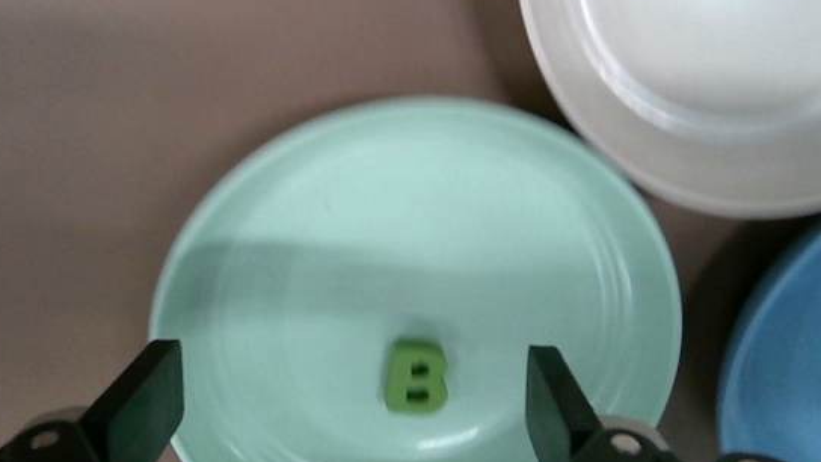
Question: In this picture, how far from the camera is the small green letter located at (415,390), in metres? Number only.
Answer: 0.234

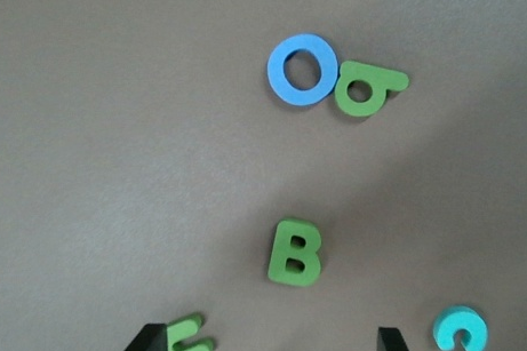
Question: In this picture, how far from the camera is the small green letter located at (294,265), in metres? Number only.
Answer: 0.224

